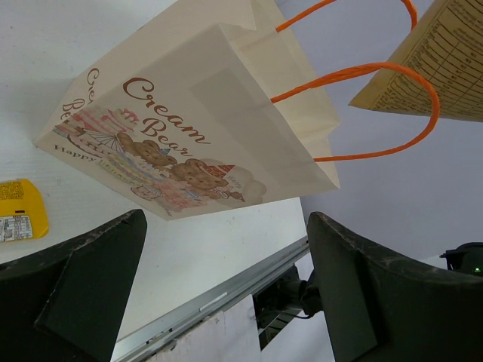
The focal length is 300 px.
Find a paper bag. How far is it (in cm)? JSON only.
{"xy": [171, 121], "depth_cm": 25.3}
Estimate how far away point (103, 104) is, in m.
0.25
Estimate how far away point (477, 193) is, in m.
0.68
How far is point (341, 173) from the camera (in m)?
0.84
